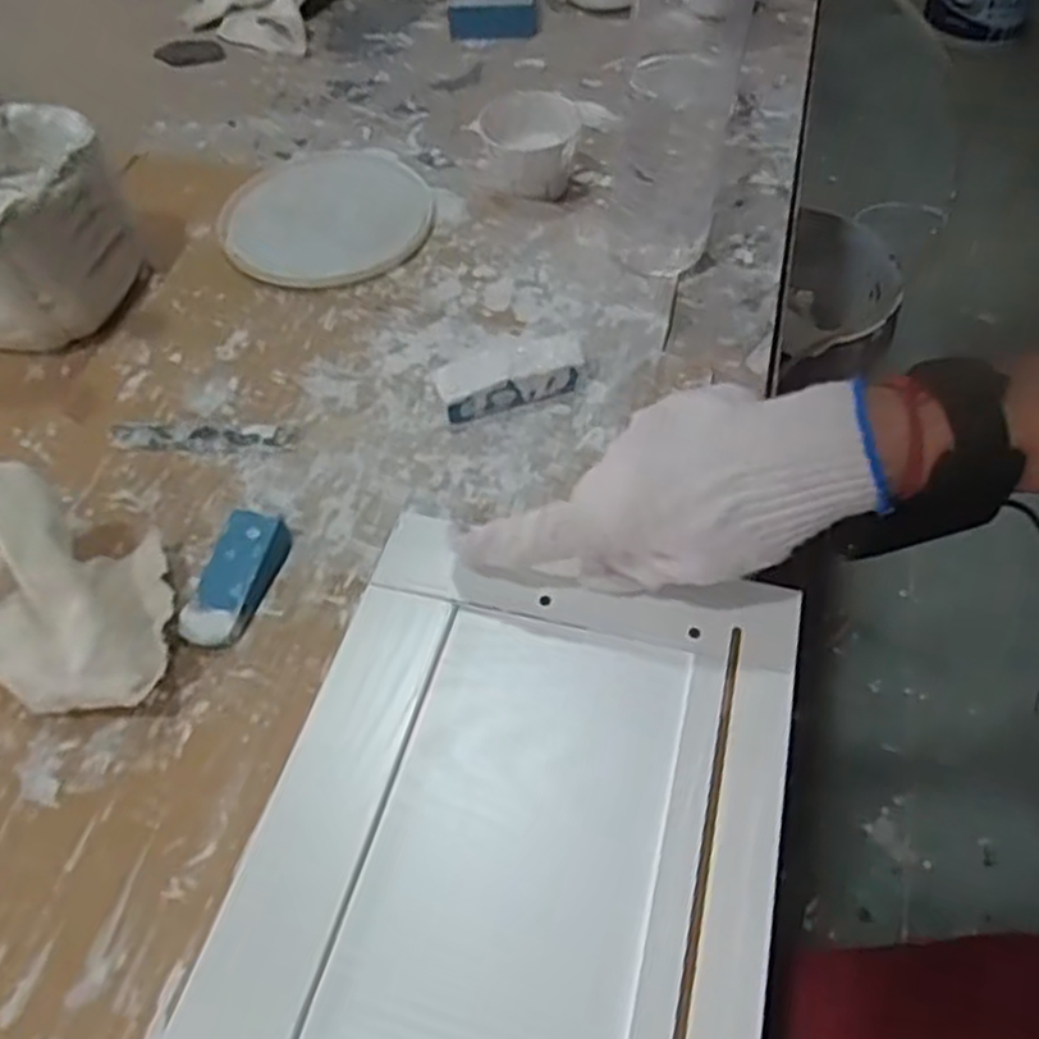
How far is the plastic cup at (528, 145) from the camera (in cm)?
59.1
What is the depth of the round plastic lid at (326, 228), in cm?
56.9
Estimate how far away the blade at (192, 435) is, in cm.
45.4
